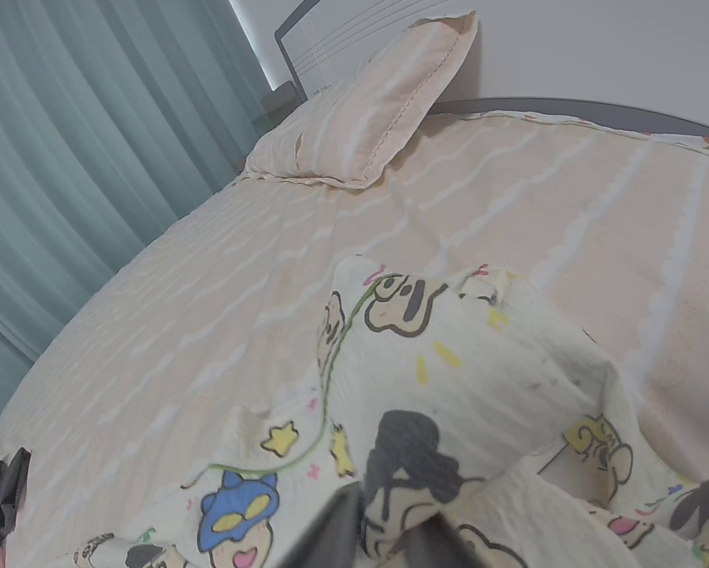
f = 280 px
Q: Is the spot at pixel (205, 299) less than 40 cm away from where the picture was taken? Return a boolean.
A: true
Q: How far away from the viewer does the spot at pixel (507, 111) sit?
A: 47.3 cm
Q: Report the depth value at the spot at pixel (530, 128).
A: 38.1 cm
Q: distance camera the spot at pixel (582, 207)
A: 20.6 cm
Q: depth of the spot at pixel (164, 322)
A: 33.5 cm
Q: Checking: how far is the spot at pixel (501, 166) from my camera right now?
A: 30.6 cm
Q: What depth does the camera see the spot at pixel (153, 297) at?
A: 43.6 cm
